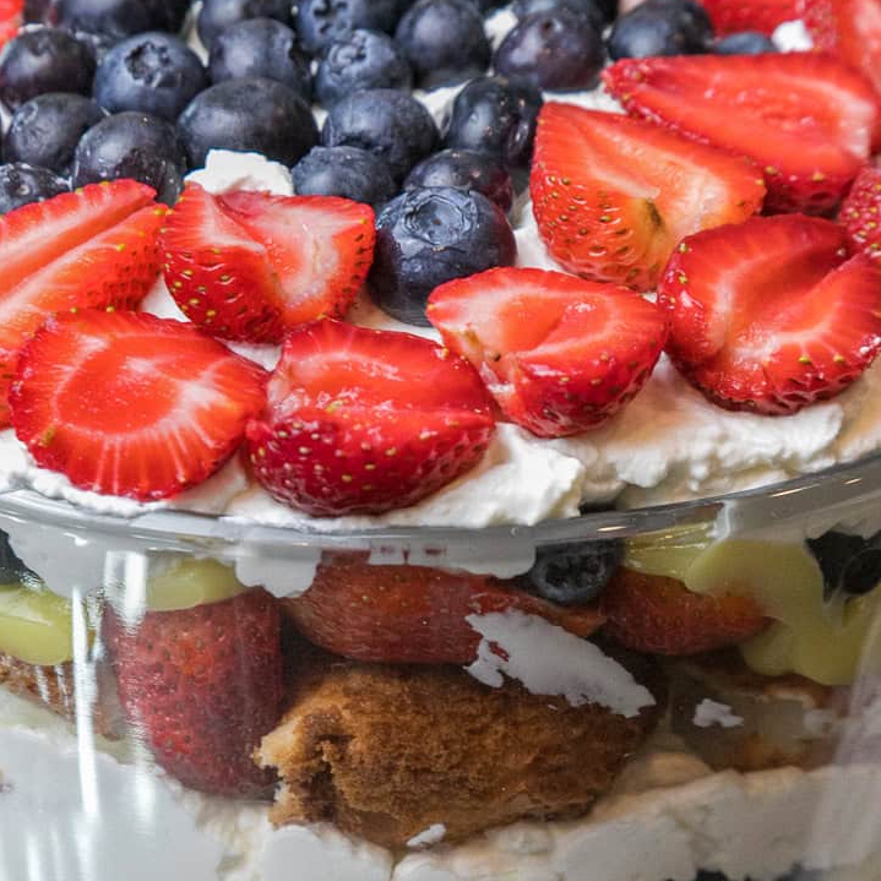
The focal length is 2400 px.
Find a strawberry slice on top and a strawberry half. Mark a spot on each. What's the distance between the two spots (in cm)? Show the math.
Strawberry slice on top: at (134, 403), depth ≈ 31.8 cm
Strawberry half: at (412, 612), depth ≈ 30.2 cm
Offset in the image plane ≈ 4.6 cm
Depth offset = 31.8 - 30.2 = 1.6 cm
Total distance = sqrt(offset in the image plane^2 + depth offset^2) = sqrt(4.6^2 + 1.6^2) = 4.9 cm
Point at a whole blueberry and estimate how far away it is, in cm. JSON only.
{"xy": [434, 246], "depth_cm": 34.8}
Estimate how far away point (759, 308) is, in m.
0.341
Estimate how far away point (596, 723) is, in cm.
31.4
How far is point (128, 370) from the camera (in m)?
0.325
